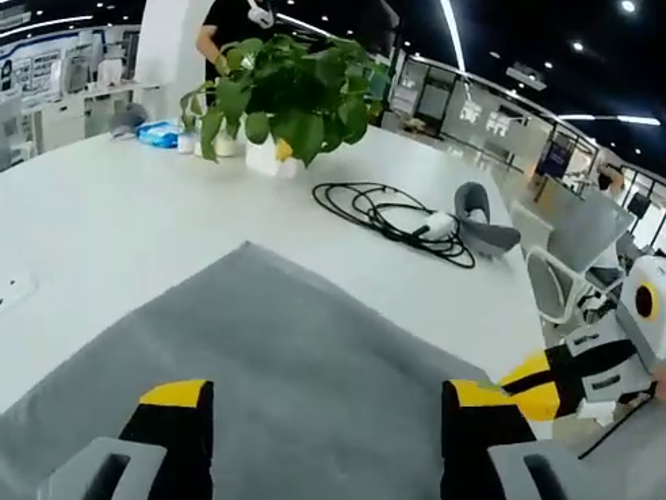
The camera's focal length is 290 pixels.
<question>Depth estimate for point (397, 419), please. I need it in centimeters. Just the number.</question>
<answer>20.4</answer>
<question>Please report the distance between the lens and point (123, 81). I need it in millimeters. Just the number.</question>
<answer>1923</answer>
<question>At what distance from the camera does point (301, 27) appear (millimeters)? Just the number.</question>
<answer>4161</answer>
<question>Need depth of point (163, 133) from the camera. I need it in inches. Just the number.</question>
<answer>23.2</answer>
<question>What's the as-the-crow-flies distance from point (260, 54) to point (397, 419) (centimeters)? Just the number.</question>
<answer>55.4</answer>
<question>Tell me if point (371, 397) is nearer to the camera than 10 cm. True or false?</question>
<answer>False.</answer>
